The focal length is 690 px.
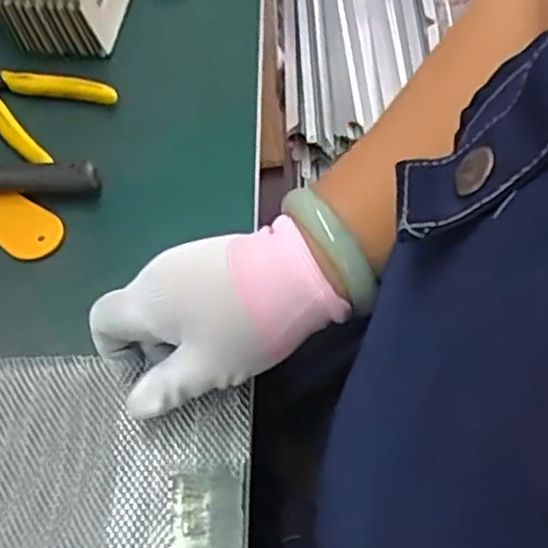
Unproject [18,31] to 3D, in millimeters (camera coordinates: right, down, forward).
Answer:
(-183, -168, 526)

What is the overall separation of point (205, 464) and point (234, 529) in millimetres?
38

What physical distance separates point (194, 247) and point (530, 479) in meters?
0.22

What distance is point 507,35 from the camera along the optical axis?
0.35 m

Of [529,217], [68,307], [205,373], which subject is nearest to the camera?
[529,217]

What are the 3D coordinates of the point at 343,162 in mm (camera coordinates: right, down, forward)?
(34, -53, 358)

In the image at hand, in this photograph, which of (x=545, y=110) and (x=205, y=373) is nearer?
(x=545, y=110)

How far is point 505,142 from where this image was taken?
0.20 m

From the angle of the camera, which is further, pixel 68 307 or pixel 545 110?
pixel 68 307

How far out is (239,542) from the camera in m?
0.33

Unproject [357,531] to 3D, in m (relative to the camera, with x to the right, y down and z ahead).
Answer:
(0.035, 0.106, 0.272)

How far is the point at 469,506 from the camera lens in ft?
0.61

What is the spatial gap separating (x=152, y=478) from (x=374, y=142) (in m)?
0.20

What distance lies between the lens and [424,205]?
0.703 ft

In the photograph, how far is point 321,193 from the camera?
1.159 ft

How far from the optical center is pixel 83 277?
0.45 metres

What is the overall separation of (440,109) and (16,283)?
268 millimetres

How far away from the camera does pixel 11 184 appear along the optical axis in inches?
18.02

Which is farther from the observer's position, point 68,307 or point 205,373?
point 68,307

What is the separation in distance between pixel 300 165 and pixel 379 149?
1.102 ft

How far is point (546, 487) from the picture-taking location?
163 millimetres

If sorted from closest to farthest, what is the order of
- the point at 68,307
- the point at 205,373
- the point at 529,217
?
the point at 529,217, the point at 205,373, the point at 68,307
